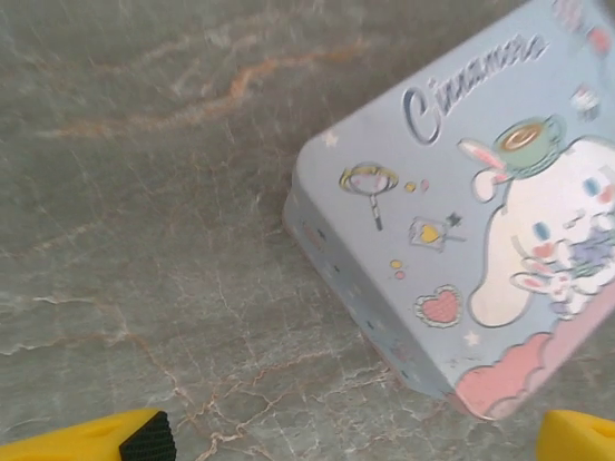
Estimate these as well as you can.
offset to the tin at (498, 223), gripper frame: 58 mm right, 12 mm up, 97 mm forward.
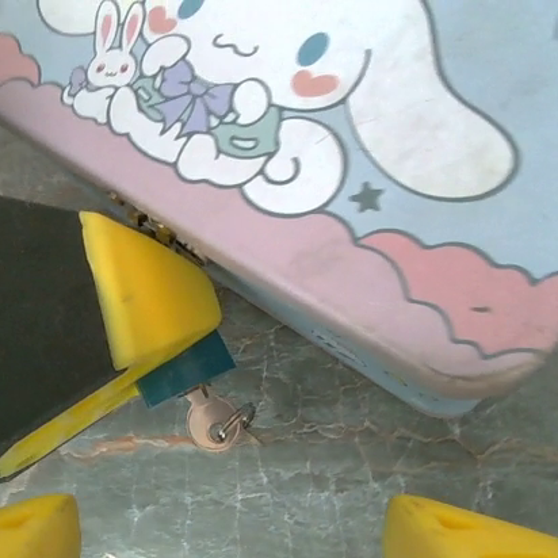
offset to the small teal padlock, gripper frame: 11 mm left, 5 mm up, 42 mm forward.
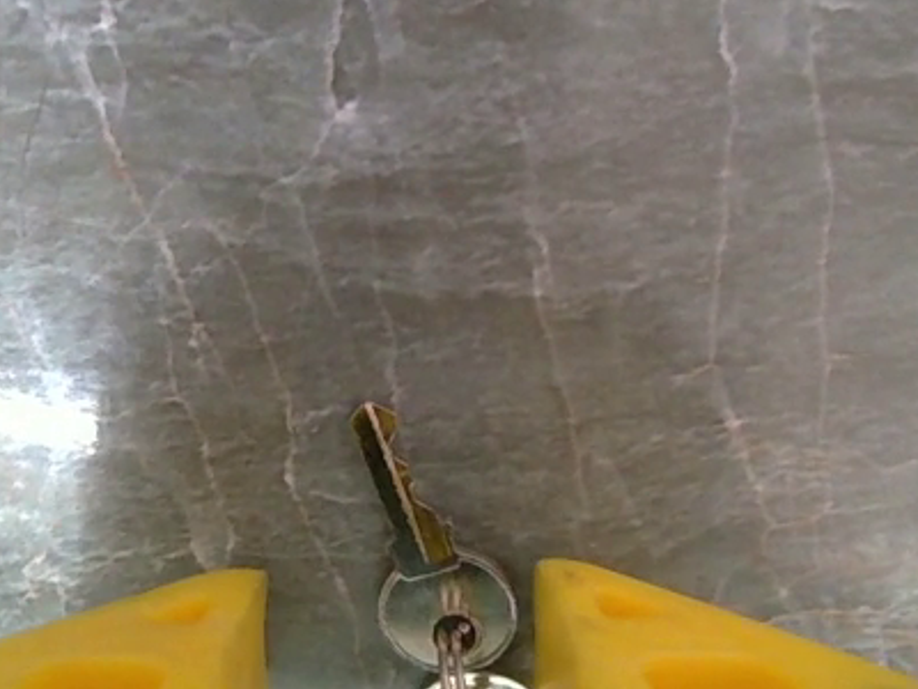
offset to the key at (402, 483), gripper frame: 0 mm left, 14 mm up, 2 mm forward.
